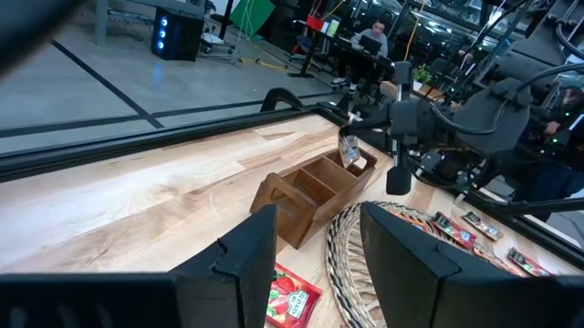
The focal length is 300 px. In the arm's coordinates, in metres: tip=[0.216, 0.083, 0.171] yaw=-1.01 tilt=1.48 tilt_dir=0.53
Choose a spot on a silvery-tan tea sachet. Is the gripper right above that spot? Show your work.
Silvery-tan tea sachet: pixel (349, 152)
Spot straight below the gripper: below the picture
Offset right in the picture ≈ 0.113 m
Offset up in the picture ≈ 0.339 m
Picture right, in the arm's axes = (cos(yaw), sin(yaw)) = (cos(-1.01), sin(-1.01)) = (0.532, -0.847)
Picture up, in the arm's axes = (-sin(yaw), cos(yaw)) = (0.847, 0.532)
Move = offset right * picture right + offset up * picture up = 0.113 * (0.532, -0.847) + 0.339 * (0.847, 0.532) = (0.347, 0.085) m
New position = tip + move = (0.216, 0.083) + (0.347, 0.085) = (0.563, 0.168) m
Distance to move = sqrt(0.347^2 + 0.085^2) = 0.357 m
Lined up (within 0.02 m)? 0.357 >= 0.02, so no
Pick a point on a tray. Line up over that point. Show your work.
Tray: pixel (314, 186)
Spot straight below the gripper: below the picture
Offset right in the picture ≈ 0.070 m
Offset up in the picture ≈ 0.279 m
Picture right, in the arm's axes = (cos(yaw), sin(yaw)) = (cos(-1.01), sin(-1.01)) = (0.532, -0.847)
Picture up, in the arm's axes = (-sin(yaw), cos(yaw)) = (0.847, 0.532)
Move = offset right * picture right + offset up * picture up = 0.070 * (0.532, -0.847) + 0.279 * (0.847, 0.532) = (0.274, 0.089) m
New position = tip + move = (0.216, 0.083) + (0.274, 0.089) = (0.490, 0.172) m
Distance to move = sqrt(0.274^2 + 0.089^2) = 0.288 m
Lined up before moving (within 0.02 m)? 0.288 >= 0.02, so no
